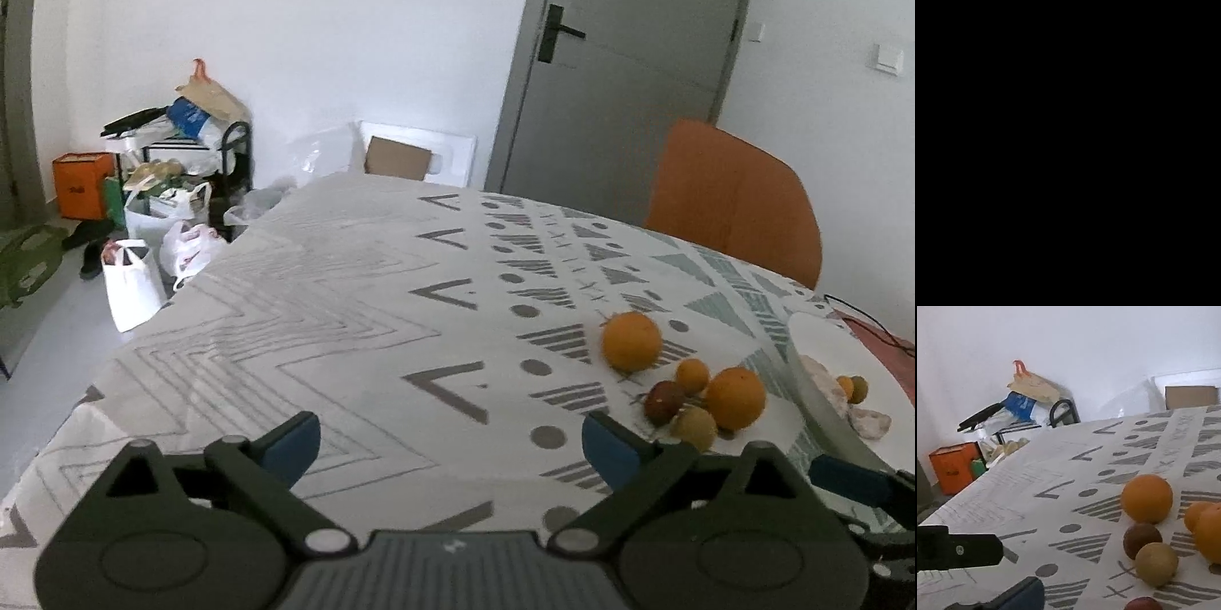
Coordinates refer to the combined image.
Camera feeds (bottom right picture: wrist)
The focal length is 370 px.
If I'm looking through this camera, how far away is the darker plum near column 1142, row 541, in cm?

21.9 centimetres.

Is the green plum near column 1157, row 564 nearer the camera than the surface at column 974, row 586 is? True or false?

True.

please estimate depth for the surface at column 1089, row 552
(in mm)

256 millimetres.

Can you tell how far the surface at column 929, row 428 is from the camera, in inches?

104.1 inches.

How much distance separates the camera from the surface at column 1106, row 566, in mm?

235 millimetres.

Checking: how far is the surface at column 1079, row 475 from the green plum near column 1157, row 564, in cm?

19.6 centimetres.

